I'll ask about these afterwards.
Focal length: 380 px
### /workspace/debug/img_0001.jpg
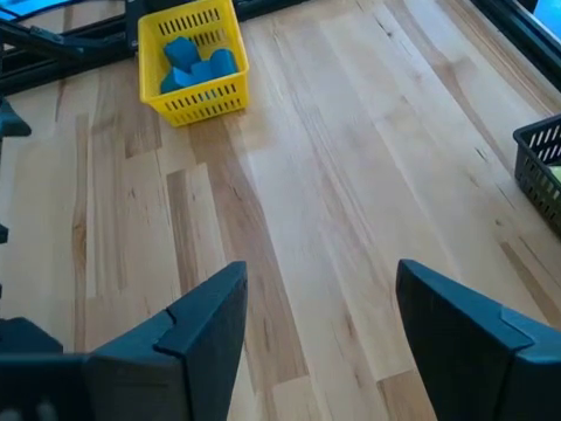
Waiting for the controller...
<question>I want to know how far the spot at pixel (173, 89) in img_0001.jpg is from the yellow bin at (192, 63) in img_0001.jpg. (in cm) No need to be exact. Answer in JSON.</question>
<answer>{"value_cm": 7}</answer>
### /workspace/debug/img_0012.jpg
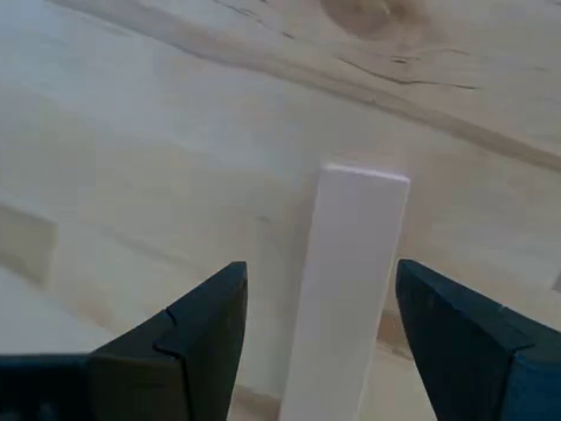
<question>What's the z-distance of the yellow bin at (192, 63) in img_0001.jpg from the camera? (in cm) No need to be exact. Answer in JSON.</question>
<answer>{"value_cm": 47}</answer>
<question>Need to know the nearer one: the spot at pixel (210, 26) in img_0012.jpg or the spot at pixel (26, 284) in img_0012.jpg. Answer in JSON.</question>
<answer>{"value": "spot at pixel (210, 26) in img_0012.jpg"}</answer>
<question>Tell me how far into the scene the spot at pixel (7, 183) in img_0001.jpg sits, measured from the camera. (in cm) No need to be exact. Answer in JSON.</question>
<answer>{"value_cm": 44}</answer>
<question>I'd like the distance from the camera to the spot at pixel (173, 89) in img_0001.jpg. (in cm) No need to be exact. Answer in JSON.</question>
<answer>{"value_cm": 42}</answer>
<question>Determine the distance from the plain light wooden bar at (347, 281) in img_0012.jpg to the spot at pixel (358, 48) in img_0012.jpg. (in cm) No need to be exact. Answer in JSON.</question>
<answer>{"value_cm": 8}</answer>
